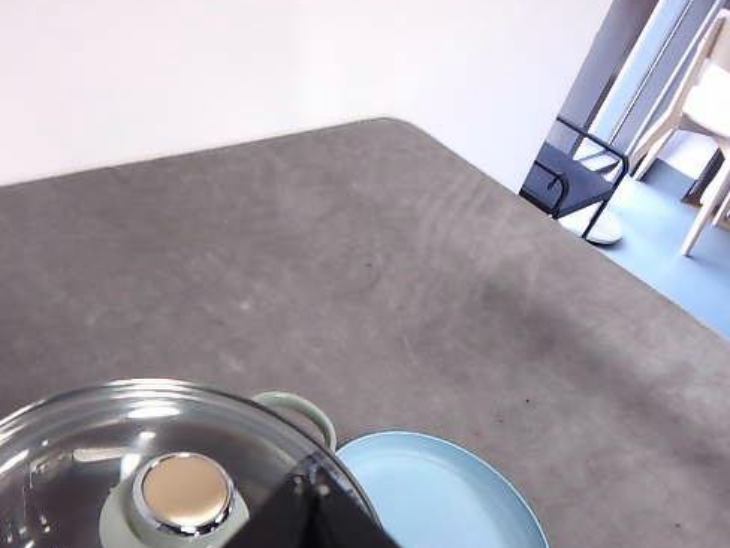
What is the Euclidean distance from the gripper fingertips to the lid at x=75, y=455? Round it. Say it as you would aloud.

thirty-one centimetres

